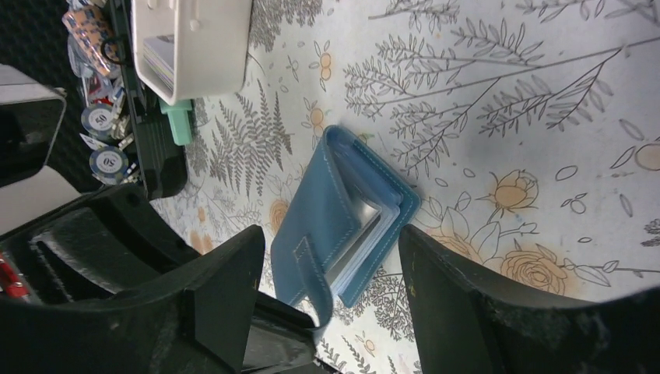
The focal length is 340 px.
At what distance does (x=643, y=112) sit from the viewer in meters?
0.114

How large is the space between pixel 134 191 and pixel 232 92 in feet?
0.495

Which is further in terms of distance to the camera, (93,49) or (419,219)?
(93,49)

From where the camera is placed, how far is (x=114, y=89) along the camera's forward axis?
39.8cm

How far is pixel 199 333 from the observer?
8.0cm

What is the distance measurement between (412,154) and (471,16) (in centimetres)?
7.0

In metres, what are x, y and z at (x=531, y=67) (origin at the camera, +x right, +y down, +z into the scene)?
(0.080, -0.050, 0.135)

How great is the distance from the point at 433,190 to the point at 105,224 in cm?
15.7

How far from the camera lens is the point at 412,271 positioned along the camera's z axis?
0.417ft

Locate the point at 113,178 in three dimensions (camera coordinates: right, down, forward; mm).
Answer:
(-268, -16, 406)

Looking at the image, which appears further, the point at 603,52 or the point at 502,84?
the point at 502,84

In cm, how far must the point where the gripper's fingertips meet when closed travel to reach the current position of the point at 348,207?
2.1

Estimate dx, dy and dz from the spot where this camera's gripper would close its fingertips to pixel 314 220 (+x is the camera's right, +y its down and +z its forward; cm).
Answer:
(-1.0, -0.2, 4.2)

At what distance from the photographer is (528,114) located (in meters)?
0.139

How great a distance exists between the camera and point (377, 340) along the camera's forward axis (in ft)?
0.743

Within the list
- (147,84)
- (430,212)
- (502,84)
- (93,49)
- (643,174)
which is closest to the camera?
(643,174)

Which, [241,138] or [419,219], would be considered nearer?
[419,219]

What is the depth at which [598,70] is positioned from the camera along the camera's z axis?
120 millimetres

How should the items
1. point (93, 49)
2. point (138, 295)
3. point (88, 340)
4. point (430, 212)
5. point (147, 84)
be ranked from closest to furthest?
point (88, 340) < point (138, 295) < point (430, 212) < point (147, 84) < point (93, 49)

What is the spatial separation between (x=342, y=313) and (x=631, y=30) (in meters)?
0.219

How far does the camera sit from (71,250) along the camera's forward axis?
0.124 metres

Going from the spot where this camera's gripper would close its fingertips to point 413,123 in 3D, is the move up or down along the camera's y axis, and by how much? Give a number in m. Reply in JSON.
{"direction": "up", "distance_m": 0.054}

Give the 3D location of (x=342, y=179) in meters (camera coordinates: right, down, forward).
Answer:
(0.005, -0.006, 0.190)

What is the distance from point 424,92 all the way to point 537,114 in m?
0.054

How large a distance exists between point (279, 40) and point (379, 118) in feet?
0.360

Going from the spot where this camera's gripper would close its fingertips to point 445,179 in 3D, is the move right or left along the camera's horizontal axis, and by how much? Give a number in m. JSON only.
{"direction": "right", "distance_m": 0.058}

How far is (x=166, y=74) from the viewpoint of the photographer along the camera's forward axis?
0.880ft
